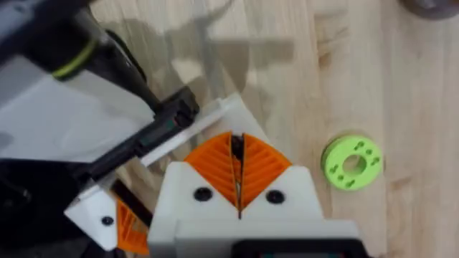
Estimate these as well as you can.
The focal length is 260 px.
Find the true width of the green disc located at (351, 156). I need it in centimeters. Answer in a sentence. A gripper closing on the green disc located at (351, 156) needs an opening of about 8.8 cm.
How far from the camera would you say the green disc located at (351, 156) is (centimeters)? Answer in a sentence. The distance from the camera to the green disc located at (351, 156) is 41.0 cm.
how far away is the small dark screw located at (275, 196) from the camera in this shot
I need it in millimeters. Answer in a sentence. The z-distance from the camera to the small dark screw located at (275, 196) is 140 mm.
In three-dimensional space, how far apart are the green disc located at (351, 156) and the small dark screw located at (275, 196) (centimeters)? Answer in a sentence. In the real scene, the green disc located at (351, 156) and the small dark screw located at (275, 196) are separated by 31.6 cm, point to point.
